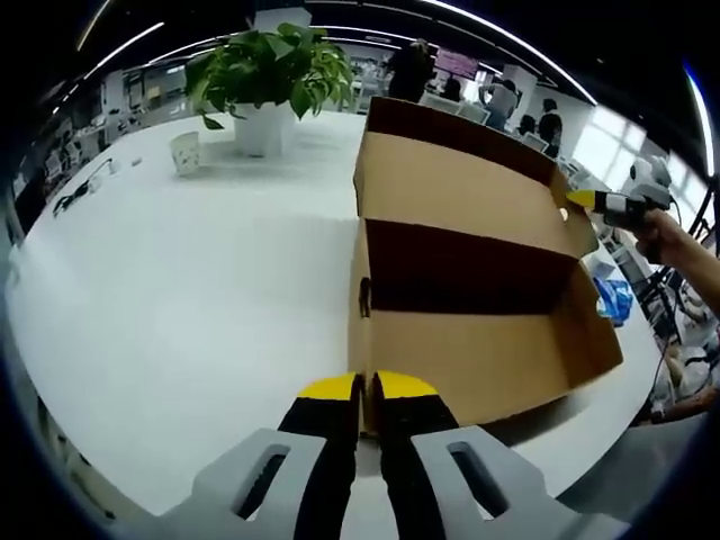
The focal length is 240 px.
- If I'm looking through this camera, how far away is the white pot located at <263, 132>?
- 39.4 cm
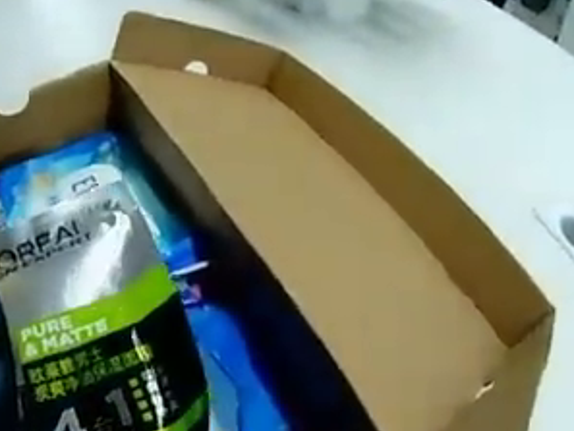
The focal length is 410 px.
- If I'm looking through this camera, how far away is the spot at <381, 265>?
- 20.5 cm
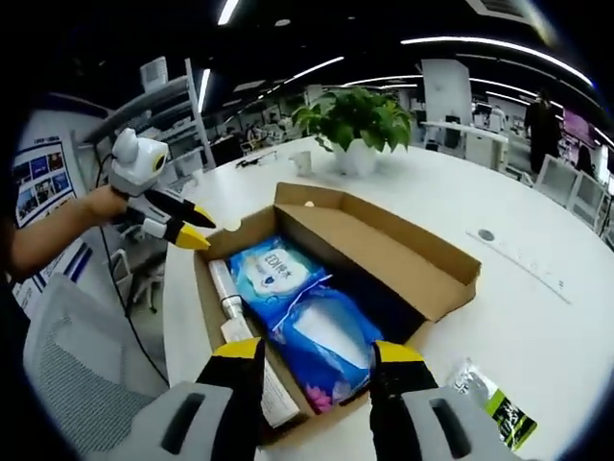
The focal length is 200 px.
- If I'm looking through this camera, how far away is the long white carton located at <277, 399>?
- 12.2 cm
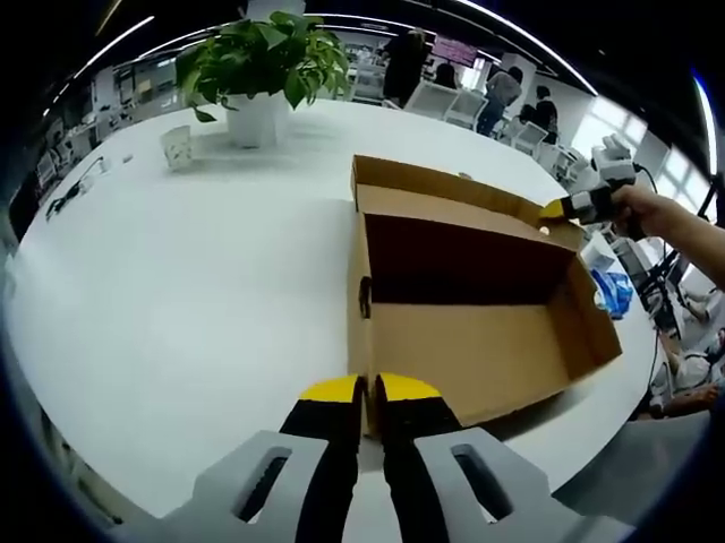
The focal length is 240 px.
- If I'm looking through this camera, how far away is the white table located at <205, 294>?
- 20.3 cm
